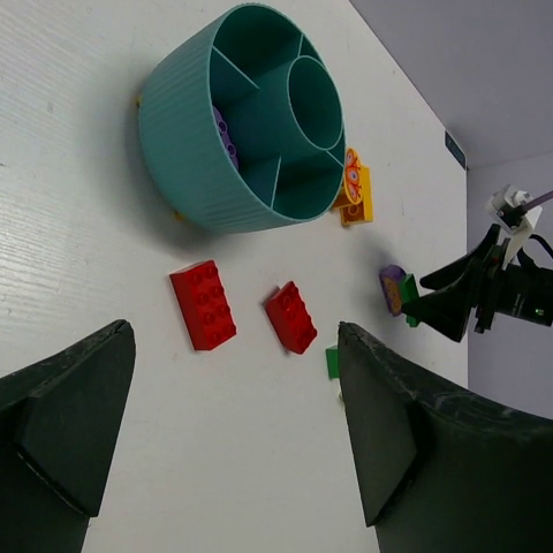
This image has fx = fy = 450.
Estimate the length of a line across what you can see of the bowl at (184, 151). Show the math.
Actual span ≈ 14.2 cm
Edges: (159, 190), (329, 76)
Apparent span = √((329 − 159)² + (190 − 76)²) = 205 px
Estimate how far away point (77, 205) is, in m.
0.295
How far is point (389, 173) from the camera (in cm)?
63.7
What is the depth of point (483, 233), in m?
0.900
